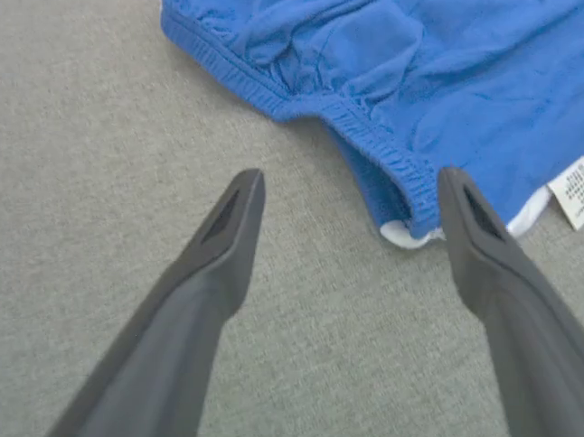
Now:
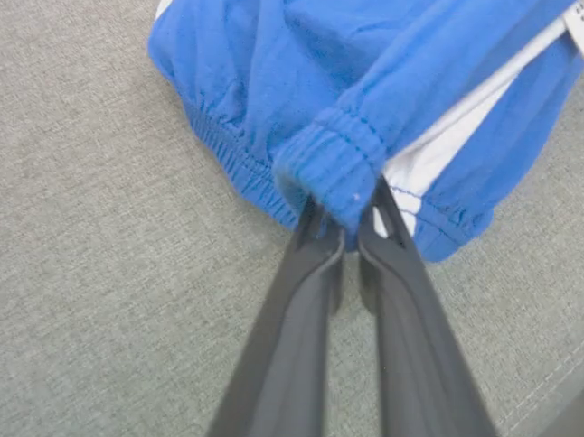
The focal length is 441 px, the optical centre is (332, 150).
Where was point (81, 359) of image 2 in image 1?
hidden
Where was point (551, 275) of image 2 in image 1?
out of view
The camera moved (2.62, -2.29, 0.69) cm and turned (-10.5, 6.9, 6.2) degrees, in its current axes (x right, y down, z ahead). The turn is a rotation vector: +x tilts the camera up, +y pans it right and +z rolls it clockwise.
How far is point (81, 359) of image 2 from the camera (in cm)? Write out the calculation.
Match in image 1: hidden, so can't triangulate
Estimated depth ≈ 16.0 cm
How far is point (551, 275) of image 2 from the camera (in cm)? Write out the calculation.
Match in image 1: out of view, so can't triangulate
Estimated depth ≈ 20.5 cm
